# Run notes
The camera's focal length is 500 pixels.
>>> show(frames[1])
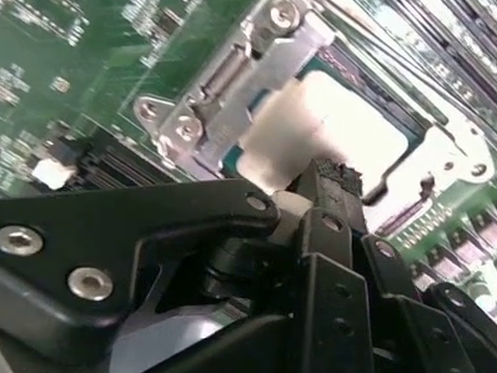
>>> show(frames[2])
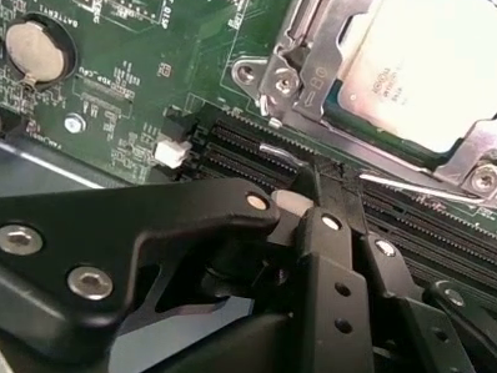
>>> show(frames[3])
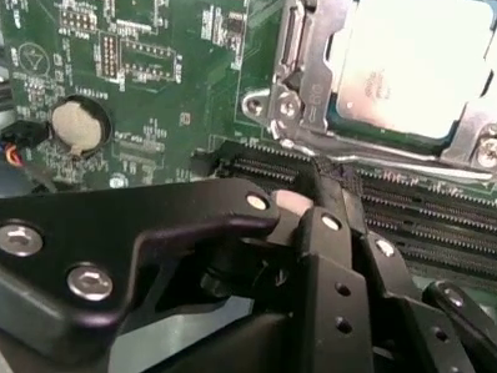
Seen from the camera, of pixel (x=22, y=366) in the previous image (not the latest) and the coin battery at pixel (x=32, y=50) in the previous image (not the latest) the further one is the coin battery at pixel (x=32, y=50) in the previous image (not the latest).
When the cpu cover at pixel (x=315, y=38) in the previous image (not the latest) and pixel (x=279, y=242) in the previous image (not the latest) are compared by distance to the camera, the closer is pixel (x=279, y=242) in the previous image (not the latest).
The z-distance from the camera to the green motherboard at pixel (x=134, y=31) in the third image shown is 0.177 metres.
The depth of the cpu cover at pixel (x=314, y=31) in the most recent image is 0.154 metres.
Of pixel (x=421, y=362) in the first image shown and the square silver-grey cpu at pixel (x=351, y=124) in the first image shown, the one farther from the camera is the square silver-grey cpu at pixel (x=351, y=124) in the first image shown.
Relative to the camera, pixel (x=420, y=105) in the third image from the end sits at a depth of 0.148 metres.
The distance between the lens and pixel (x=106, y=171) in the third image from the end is 0.170 metres.
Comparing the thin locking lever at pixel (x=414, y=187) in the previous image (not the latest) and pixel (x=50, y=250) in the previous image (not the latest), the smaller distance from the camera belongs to pixel (x=50, y=250) in the previous image (not the latest).
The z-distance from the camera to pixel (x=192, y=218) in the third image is 0.095 metres.
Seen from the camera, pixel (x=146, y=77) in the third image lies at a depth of 0.185 metres.
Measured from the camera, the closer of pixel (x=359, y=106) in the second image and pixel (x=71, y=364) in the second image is pixel (x=71, y=364) in the second image.
